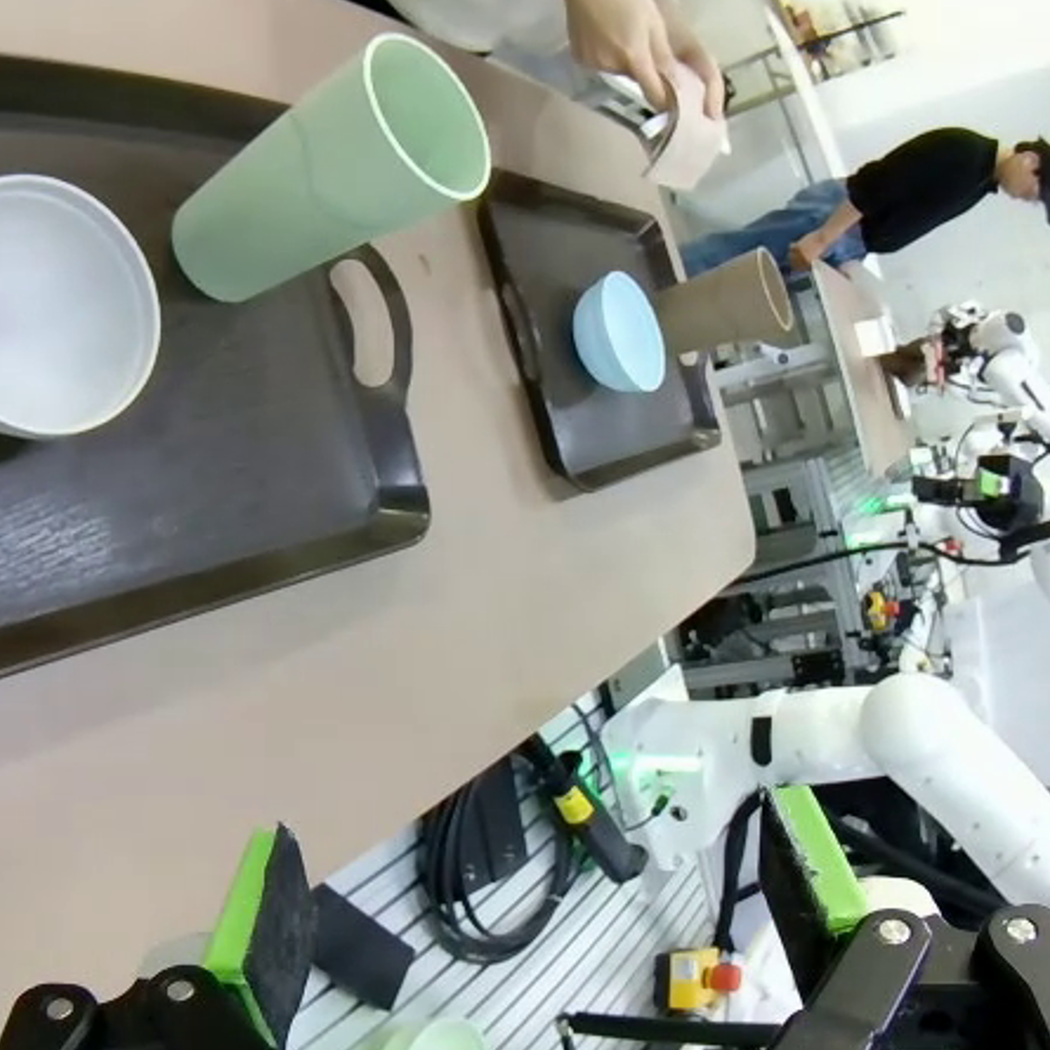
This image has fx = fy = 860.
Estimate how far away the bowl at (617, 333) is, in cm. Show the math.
True size ≈ 11.3 cm
Opposite edges: (599, 281), (635, 391)
Size in pixels = √((635 − 599)² + (391 − 281)²) = 116 px
Distance from the camera = focal length × true size / size in pixels = 860 × 11.3 / 116 = 83.8 cm
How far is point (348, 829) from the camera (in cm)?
50.9
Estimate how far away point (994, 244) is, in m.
4.050
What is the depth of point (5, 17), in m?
0.360
